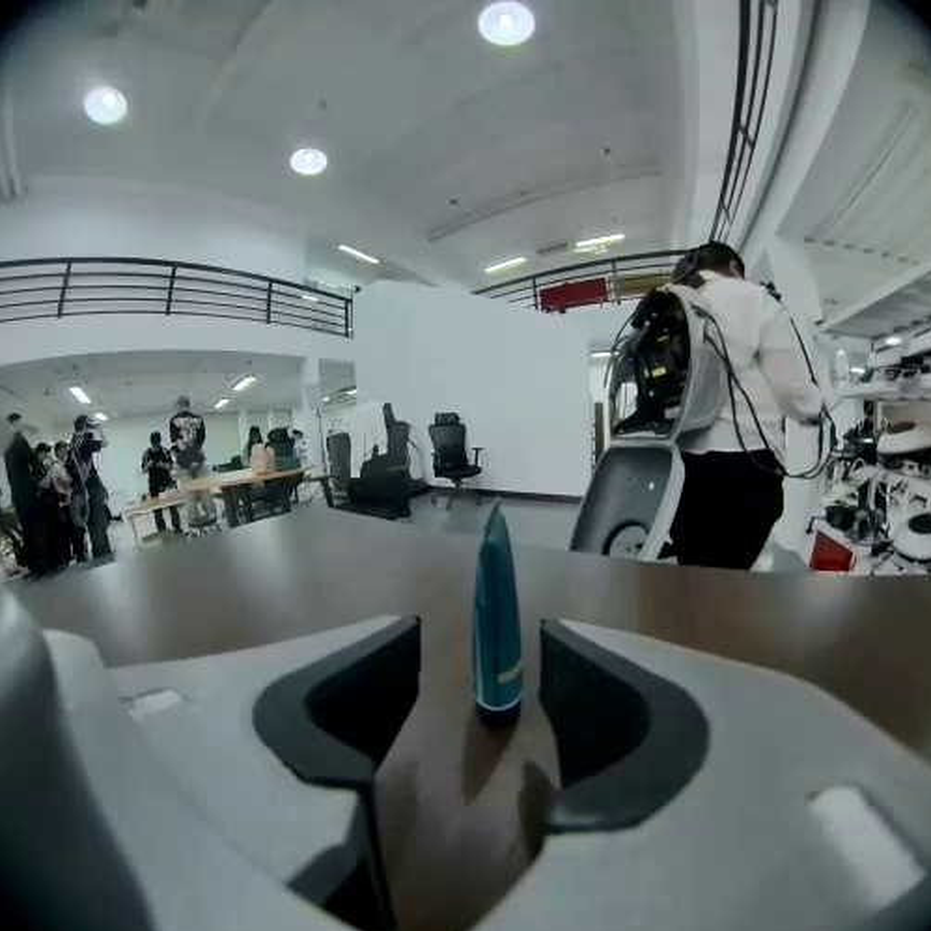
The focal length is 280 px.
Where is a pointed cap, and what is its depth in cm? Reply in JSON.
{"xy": [497, 614], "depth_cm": 9.8}
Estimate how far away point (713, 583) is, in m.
0.204
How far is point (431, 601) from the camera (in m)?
0.224
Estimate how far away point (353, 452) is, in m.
1.924
